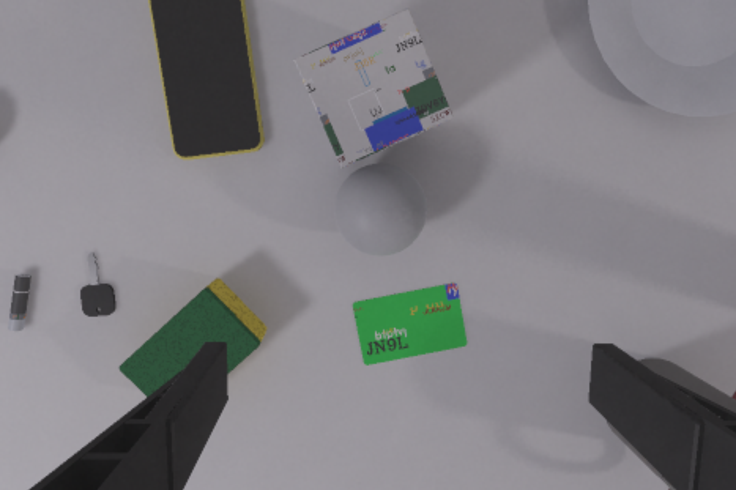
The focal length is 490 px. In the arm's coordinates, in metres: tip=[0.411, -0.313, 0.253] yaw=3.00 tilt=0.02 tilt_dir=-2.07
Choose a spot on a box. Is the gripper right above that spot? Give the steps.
Box: at (374, 87)
Where the gripper would land: (371, 249)
Offset right in the image ≈ -0.002 m
Offset up in the image ≈ 0.102 m
Image right, in the arm's axes = (cos(yaw), sin(yaw)) = (cos(3.00), sin(3.00)) = (-0.990, 0.141)
Image up, in the arm's axes = (-sin(yaw), cos(yaw)) = (-0.141, -0.990)
Move = offset right × image right + offset up × image up = -0.002 × (-0.990, 0.141) + 0.102 × (-0.141, -0.990) = (-0.012, -0.101) m
Goal = tip + move = (0.411, -0.313) + (-0.012, -0.101) = (0.399, -0.414) m
Distance to move = √((-0.012)² + (-0.101)²) = 0.102 m
Lined up (within 0.02 m)? 0.102 ≥ 0.02, so no
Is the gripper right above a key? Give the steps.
Key: at (96, 293)
Where the gripper would land: (371, 249)
Offset right in the image ≈ -0.214 m
Offset up in the image ≈ -0.046 m
Image right, in the arm's axes = (cos(yaw), sin(yaw)) = (cos(3.00), sin(3.00)) = (-0.990, 0.141)
Image up, in the arm's axes = (-sin(yaw), cos(yaw)) = (-0.141, -0.990)
Move = offset right × image right + offset up × image up = -0.214 × (-0.990, 0.141) + (-0.046) × (-0.141, -0.990) = (0.218, 0.015) m
Goal = tip + move = (0.411, -0.313) + (0.218, 0.015) = (0.629, -0.298) m
Distance to move = √(0.218² + 0.015²) = 0.219 m
Lined up (within 0.02 m)? 0.219 ≥ 0.02, so no
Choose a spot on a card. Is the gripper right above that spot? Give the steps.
Card: at (410, 323)
Where the gripper would land: (371, 249)
Offset right in the image ≈ 0.036 m
Offset up in the image ≈ -0.070 m
Image right, in the arm's axes = (cos(yaw), sin(yaw)) = (cos(3.00), sin(3.00)) = (-0.990, 0.141)
Image up, in the arm's axes = (-sin(yaw), cos(yaw)) = (-0.141, -0.990)
Move = offset right × image right + offset up × image up = 0.036 × (-0.990, 0.141) + (-0.070) × (-0.141, -0.990) = (-0.026, 0.074) m
Goal = tip + move = (0.411, -0.313) + (-0.026, 0.074) = (0.385, -0.239) m
Distance to move = √((-0.026)² + 0.074²) = 0.078 m
Lined up (within 0.02 m)? 0.078 ≥ 0.02, so no
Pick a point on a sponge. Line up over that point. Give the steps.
Sponge: at (188, 334)
Where the gripper would land: (371, 249)
Offset right in the image ≈ -0.131 m
Offset up in the image ≈ -0.066 m
Image right, in the arm's axes = (cos(yaw), sin(yaw)) = (cos(3.00), sin(3.00)) = (-0.990, 0.141)
Image up, in the arm's axes = (-sin(yaw), cos(yaw)) = (-0.141, -0.990)
Move = offset right × image right + offset up × image up = -0.131 × (-0.990, 0.141) + (-0.066) × (-0.141, -0.990) = (0.139, 0.047) m
Goal = tip + move = (0.411, -0.313) + (0.139, 0.047) = (0.550, -0.266) m
Distance to move = √(0.139² + 0.047²) = 0.147 m
Already lined up (within 0.02 m)? 0.147 ≥ 0.02, so no
